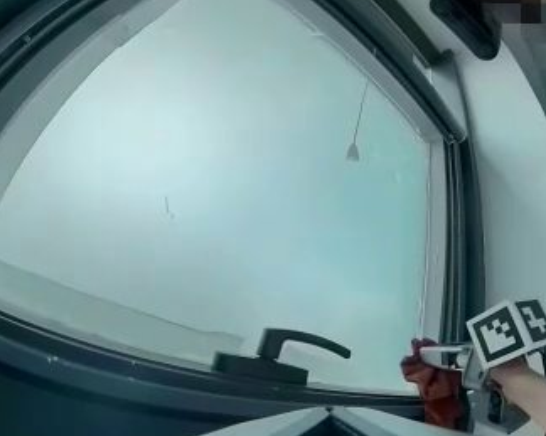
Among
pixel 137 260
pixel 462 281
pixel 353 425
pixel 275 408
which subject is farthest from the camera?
pixel 462 281

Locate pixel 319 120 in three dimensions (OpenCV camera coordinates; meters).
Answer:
(0.082, -0.187, 0.485)

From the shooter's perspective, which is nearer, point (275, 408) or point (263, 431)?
point (263, 431)

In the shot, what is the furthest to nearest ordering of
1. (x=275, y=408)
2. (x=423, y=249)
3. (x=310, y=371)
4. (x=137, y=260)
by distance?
(x=423, y=249) → (x=310, y=371) → (x=137, y=260) → (x=275, y=408)

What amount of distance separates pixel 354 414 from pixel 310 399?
0.650 ft

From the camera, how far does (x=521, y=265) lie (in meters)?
0.408

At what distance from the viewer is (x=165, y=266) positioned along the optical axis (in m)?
0.279

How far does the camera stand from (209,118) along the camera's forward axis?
1.216 feet

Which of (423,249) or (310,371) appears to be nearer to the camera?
(310,371)

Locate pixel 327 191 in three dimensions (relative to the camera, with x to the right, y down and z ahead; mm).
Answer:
(92, -48, 436)

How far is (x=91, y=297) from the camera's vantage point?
0.235 metres

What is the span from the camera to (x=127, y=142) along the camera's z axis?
30.6 centimetres

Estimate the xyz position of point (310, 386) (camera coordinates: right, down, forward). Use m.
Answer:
(0.041, 0.206, 0.265)

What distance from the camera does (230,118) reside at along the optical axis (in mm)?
387

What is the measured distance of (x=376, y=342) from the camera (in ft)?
1.276

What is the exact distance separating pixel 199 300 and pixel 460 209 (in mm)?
636

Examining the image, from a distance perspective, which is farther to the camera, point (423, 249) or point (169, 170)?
point (423, 249)

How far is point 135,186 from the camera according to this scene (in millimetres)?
295

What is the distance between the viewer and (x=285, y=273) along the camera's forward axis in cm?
34.6

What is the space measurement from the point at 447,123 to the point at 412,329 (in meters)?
0.605

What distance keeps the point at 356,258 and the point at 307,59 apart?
17.03 inches

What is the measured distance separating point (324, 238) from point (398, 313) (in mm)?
232

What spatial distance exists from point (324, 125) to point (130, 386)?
1.605 feet
